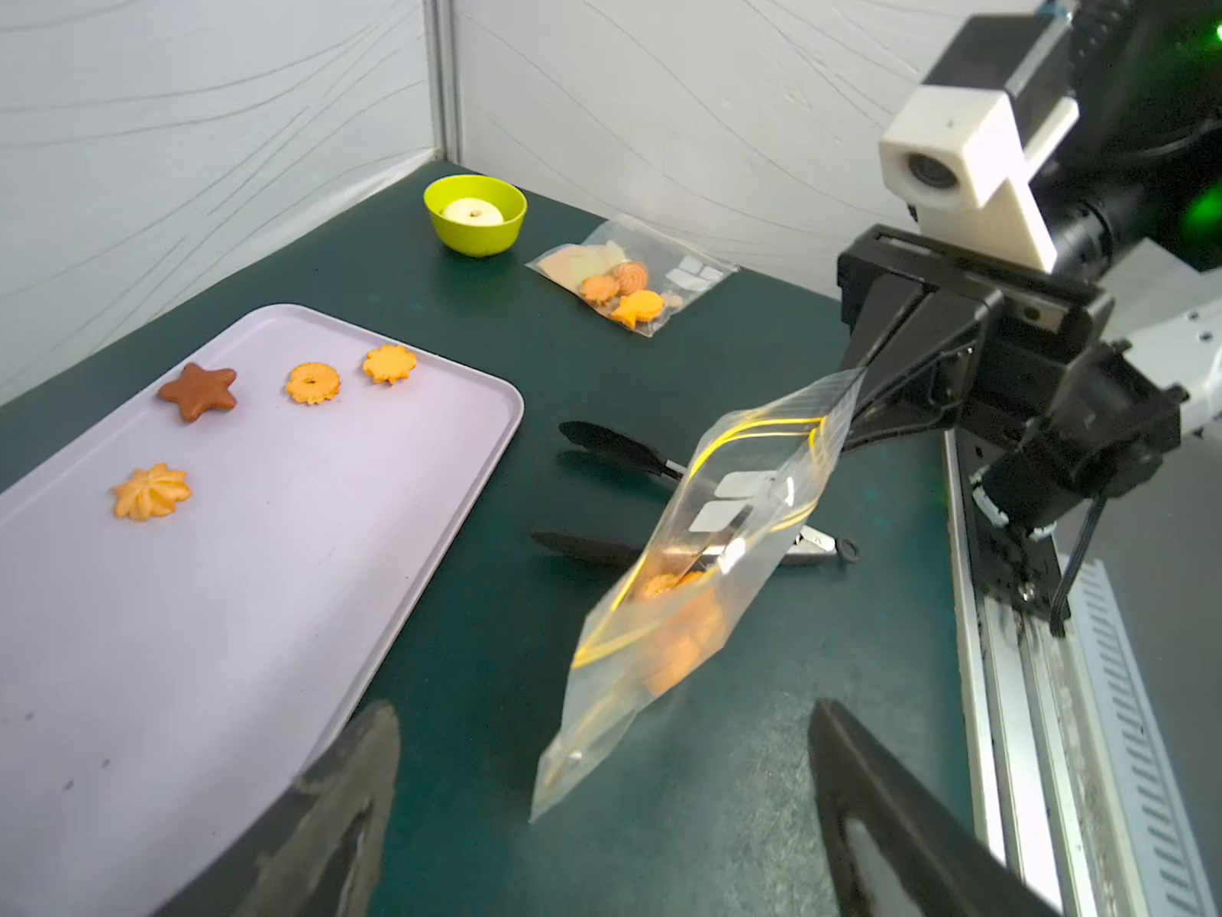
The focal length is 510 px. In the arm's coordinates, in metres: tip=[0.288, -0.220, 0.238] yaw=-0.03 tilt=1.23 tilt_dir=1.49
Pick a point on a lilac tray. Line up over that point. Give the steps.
Lilac tray: pixel (197, 636)
Where the gripper would land: (541, 874)
Offset right in the image ≈ -0.210 m
Offset up in the image ≈ 0.100 m
Image right, in the arm's axes = (cos(yaw), sin(yaw)) = (cos(-0.03), sin(-0.03)) = (1.000, -0.030)
Image up, in the arm's axes = (-sin(yaw), cos(yaw)) = (0.030, 1.000)
Move = offset right * image right + offset up * image up = -0.210 * (1.000, -0.030) + 0.100 * (0.030, 1.000) = (-0.207, 0.106) m
Goal = tip + move = (0.288, -0.220) + (-0.207, 0.106) = (0.081, -0.114) m
Length of the move = sqrt((-0.207)^2 + 0.106^2) = 0.233 m
Lined up before moving (within 0.02 m)? 0.233 >= 0.02, so no
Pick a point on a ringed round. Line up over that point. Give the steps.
Ringed round: pixel (311, 383)
Where the gripper would land: (541, 874)
Offset right in the image ≈ -0.215 m
Offset up in the image ≈ 0.297 m
Image right, in the arm's axes = (cos(yaw), sin(yaw)) = (cos(-0.03), sin(-0.03)) = (1.000, -0.030)
Image up, in the arm's axes = (-sin(yaw), cos(yaw)) = (0.030, 1.000)
Move = offset right * image right + offset up * image up = -0.215 * (1.000, -0.030) + 0.297 * (0.030, 1.000) = (-0.206, 0.303) m
Goal = tip + move = (0.288, -0.220) + (-0.206, 0.303) = (0.082, 0.083) m
Length of the move = sqrt((-0.206)^2 + 0.303^2) = 0.366 m
Lined up before moving (within 0.02 m)? 0.366 >= 0.02, so no
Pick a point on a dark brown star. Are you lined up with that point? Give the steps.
Dark brown star: pixel (197, 391)
Where the gripper would land: (541, 874)
Offset right in the image ≈ -0.286 m
Offset up in the image ≈ 0.267 m
Image right, in the arm's axes = (cos(yaw), sin(yaw)) = (cos(-0.03), sin(-0.03)) = (1.000, -0.030)
Image up, in the arm's axes = (-sin(yaw), cos(yaw)) = (0.030, 1.000)
Move = offset right * image right + offset up * image up = -0.286 * (1.000, -0.030) + 0.267 * (0.030, 1.000) = (-0.278, 0.276) m
Goal = tip + move = (0.288, -0.220) + (-0.278, 0.276) = (0.010, 0.056) m
Length of the move = sqrt((-0.278)^2 + 0.276^2) = 0.392 m
Lined up (within 0.02 m)? 0.392 >= 0.02, so no
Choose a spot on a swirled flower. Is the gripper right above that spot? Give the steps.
Swirled flower: pixel (151, 490)
Where the gripper would land: (541, 874)
Offset right in the image ≈ -0.276 m
Offset up in the image ≈ 0.184 m
Image right, in the arm's axes = (cos(yaw), sin(yaw)) = (cos(-0.03), sin(-0.03)) = (1.000, -0.030)
Image up, in the arm's axes = (-sin(yaw), cos(yaw)) = (0.030, 1.000)
Move = offset right * image right + offset up * image up = -0.276 * (1.000, -0.030) + 0.184 * (0.030, 1.000) = (-0.270, 0.192) m
Goal = tip + move = (0.288, -0.220) + (-0.270, 0.192) = (0.018, -0.028) m
Length of the move = sqrt((-0.270)^2 + 0.192^2) = 0.331 m
Lined up (within 0.02 m)? 0.331 >= 0.02, so no
